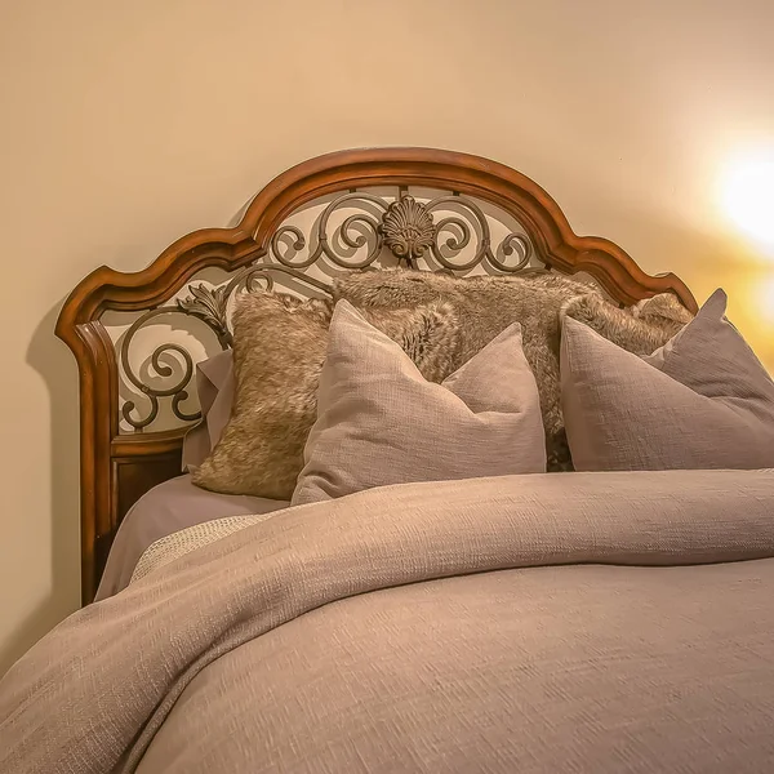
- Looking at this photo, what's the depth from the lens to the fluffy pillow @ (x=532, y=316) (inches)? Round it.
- Estimated at 107 inches.
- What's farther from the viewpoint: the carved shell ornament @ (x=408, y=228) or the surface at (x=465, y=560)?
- The carved shell ornament @ (x=408, y=228).
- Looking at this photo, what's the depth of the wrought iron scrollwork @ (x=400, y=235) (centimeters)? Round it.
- The wrought iron scrollwork @ (x=400, y=235) sits about 306 centimeters away.
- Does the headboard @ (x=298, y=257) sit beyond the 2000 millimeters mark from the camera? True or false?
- true
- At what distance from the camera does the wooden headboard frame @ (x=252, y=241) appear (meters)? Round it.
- It's about 2.97 meters away.
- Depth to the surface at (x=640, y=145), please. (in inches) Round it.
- It's about 133 inches away.
